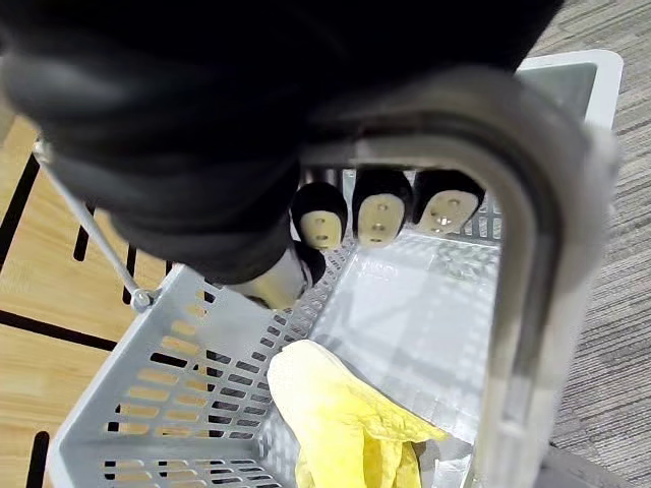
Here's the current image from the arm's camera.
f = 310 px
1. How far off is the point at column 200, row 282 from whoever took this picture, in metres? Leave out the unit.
0.236
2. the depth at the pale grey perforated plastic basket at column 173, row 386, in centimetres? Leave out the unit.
23.9
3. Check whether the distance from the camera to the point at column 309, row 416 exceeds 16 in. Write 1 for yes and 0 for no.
0
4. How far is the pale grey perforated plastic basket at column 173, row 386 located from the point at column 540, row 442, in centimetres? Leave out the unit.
23.9
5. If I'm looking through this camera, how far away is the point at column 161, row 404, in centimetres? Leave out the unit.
23.4
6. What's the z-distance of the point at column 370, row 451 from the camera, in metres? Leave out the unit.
0.261
